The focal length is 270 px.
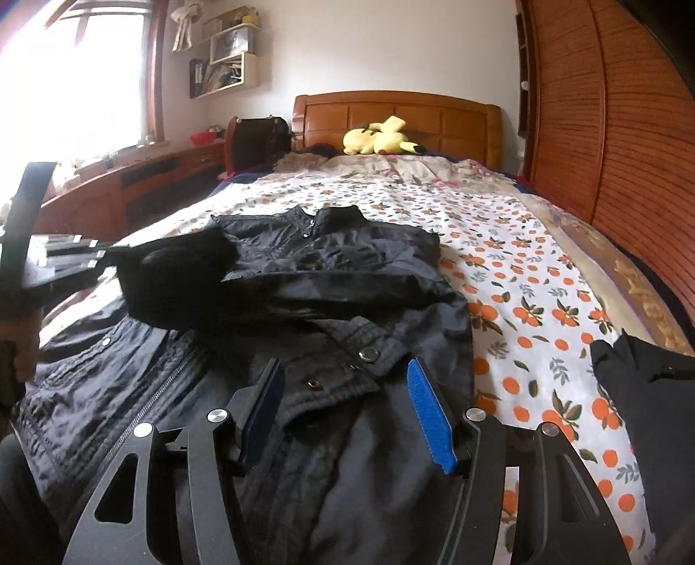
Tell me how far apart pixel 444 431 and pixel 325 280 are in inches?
8.99

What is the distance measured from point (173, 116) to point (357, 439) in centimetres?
237.5

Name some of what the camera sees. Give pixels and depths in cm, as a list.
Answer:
- yellow plush toy (380, 138): 142.2 cm
- black jacket (330, 305): 27.2 cm
- bed (513, 268): 39.6 cm

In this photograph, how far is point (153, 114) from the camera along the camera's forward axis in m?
1.21

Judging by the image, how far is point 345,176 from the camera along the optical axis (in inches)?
45.50

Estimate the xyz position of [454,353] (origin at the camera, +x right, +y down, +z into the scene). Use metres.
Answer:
(0.096, 0.052, 0.224)

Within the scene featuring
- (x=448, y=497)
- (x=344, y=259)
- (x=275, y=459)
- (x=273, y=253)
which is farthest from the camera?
(x=273, y=253)

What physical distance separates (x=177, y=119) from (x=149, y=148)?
1.257 ft

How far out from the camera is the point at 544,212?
55.8 centimetres

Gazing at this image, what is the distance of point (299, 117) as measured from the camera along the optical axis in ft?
5.32

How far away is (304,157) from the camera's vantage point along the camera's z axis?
1483 millimetres

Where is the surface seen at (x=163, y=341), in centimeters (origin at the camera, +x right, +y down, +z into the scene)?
(-20.5, 5.1, 24.3)

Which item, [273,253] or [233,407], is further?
[273,253]

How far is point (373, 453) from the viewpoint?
142 millimetres

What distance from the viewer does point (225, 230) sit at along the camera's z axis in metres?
0.51

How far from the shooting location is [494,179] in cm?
114.6

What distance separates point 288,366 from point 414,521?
0.14m

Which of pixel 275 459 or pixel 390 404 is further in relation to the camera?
pixel 390 404
